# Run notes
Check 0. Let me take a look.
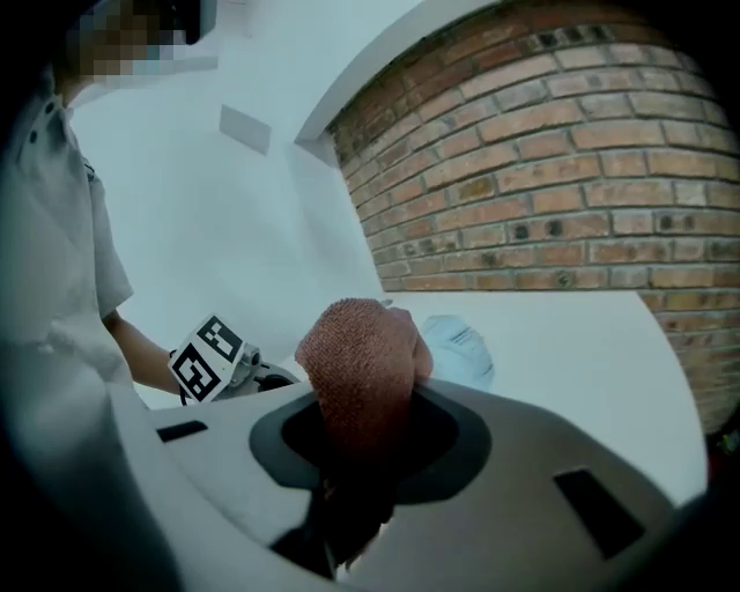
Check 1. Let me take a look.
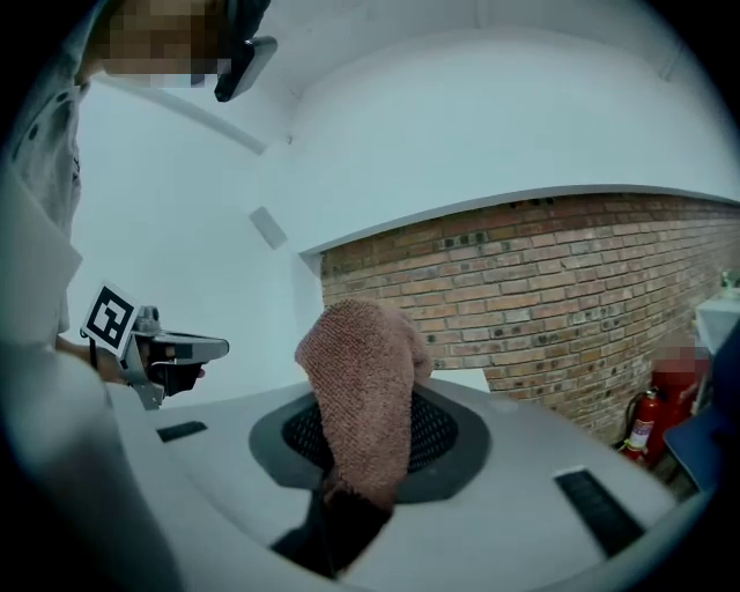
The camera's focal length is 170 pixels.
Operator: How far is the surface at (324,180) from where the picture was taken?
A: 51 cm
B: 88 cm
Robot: B: 88 cm
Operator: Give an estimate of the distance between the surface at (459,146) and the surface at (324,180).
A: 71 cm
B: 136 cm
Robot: A: 71 cm
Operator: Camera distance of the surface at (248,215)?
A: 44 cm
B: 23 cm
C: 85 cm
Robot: C: 85 cm
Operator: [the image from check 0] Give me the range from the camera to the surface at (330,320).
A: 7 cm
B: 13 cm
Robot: A: 7 cm
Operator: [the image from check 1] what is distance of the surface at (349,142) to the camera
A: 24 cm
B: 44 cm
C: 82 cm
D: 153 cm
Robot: C: 82 cm
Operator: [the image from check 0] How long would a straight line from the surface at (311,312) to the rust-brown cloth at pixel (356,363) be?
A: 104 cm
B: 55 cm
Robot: B: 55 cm
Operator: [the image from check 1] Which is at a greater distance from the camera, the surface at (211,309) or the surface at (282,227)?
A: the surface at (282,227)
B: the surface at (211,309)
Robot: A: the surface at (282,227)
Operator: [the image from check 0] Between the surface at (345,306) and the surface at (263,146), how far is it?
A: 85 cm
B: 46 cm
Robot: A: 85 cm
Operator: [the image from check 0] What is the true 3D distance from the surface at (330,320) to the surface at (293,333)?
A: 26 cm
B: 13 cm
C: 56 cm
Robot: C: 56 cm
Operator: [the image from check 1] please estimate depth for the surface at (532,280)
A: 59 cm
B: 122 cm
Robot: A: 59 cm
